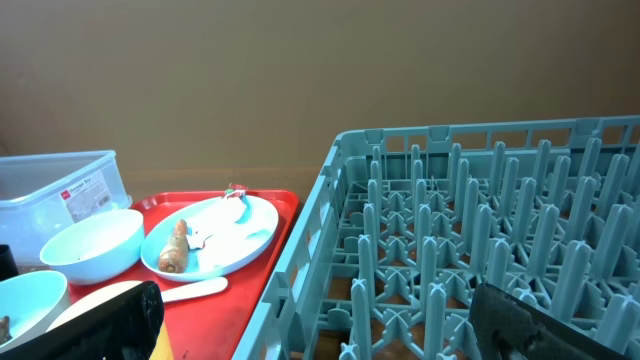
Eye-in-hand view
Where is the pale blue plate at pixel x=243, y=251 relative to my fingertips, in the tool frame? Move the gripper 95 millimetres to the left, 184 millimetres down and 265 millimetres forward.
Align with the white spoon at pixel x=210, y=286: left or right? left
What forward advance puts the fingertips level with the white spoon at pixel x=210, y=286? 208 millimetres in the pointing direction.
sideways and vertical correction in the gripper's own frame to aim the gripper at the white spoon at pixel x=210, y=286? To line the gripper up with the white spoon at pixel x=210, y=286 in its own frame, it should move 121 millimetres to the left and 189 millimetres down.
